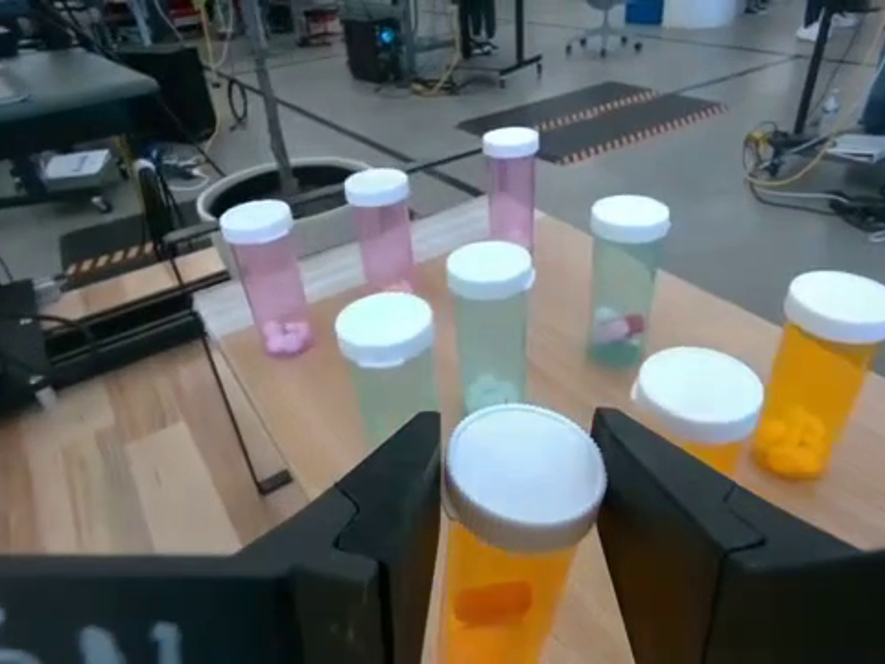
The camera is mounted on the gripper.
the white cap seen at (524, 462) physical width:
2.4 centimeters
